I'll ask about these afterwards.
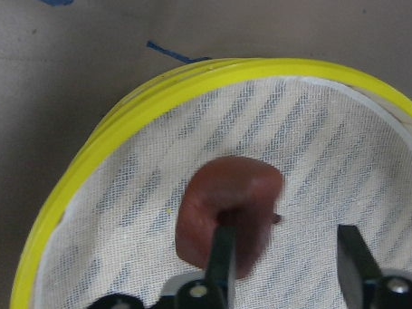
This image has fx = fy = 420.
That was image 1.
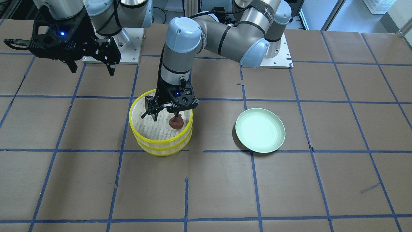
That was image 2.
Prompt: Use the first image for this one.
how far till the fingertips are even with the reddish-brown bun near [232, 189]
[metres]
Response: 0.014

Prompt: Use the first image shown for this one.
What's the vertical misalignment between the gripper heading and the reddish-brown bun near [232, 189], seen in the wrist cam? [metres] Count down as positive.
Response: -0.021

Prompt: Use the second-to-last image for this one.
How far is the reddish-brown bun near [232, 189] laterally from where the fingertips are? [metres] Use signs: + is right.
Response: -0.021

